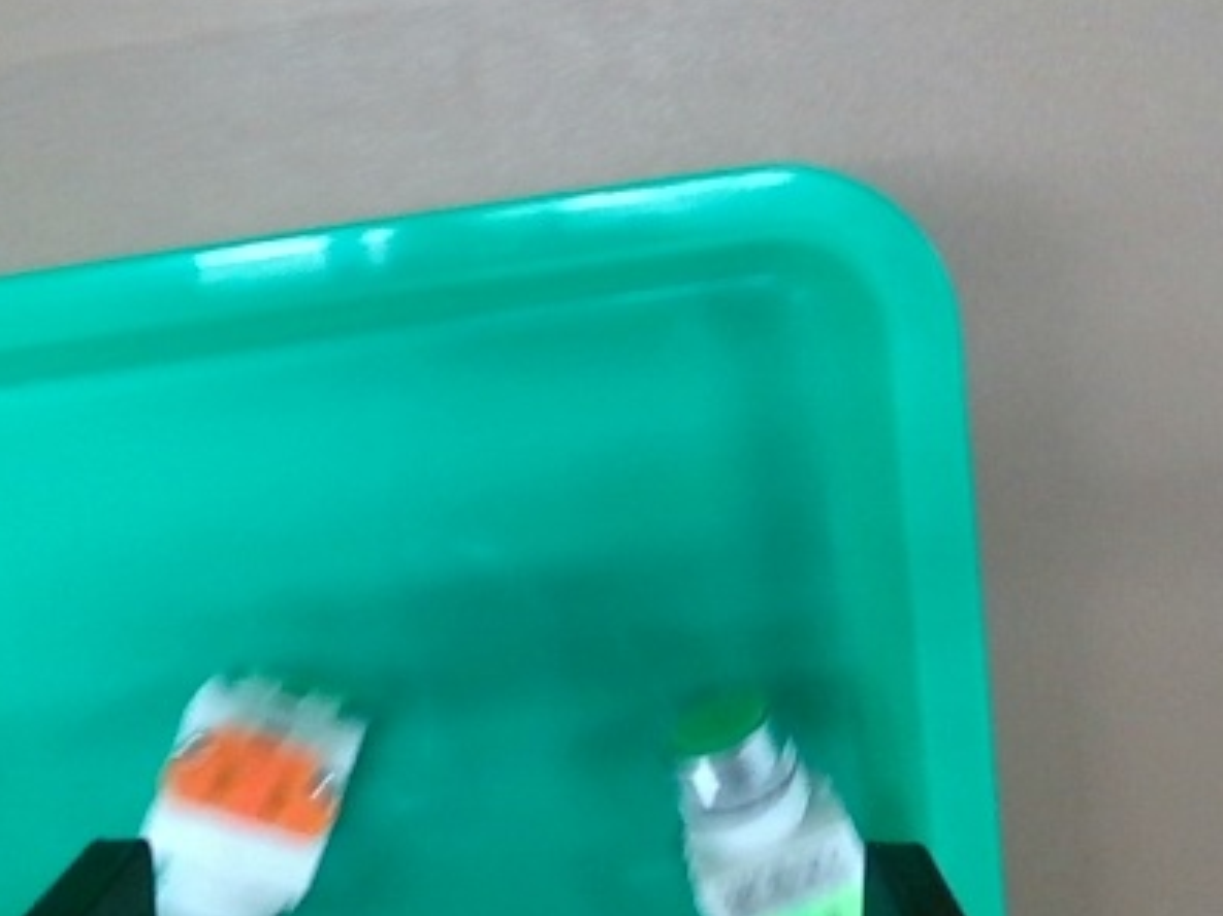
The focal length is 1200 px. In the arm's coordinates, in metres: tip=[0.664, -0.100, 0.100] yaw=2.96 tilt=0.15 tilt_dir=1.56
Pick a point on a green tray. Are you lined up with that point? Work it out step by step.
Green tray: at (521, 471)
Going straight down, the gripper lands at: (530, 574)
Gap right in the image: about -0.001 m
Gap up in the image: about 0.024 m
Image right, in the arm's axes = (cos(yaw), sin(yaw)) = (cos(2.96), sin(2.96)) = (-0.984, 0.181)
Image up, in the arm's axes = (-sin(yaw), cos(yaw)) = (-0.181, -0.984)
Move = gap right * image right + gap up * image up = -0.001 * (-0.984, 0.181) + 0.024 * (-0.181, -0.984) = (-0.003, -0.024) m
Goal = tip + move = (0.664, -0.100) + (-0.003, -0.024) = (0.661, -0.124) m
Length of the move = sqrt((-0.003)^2 + (-0.024)^2) = 0.024 m
Lined up (within 0.02 m)? 0.024 >= 0.02, so no
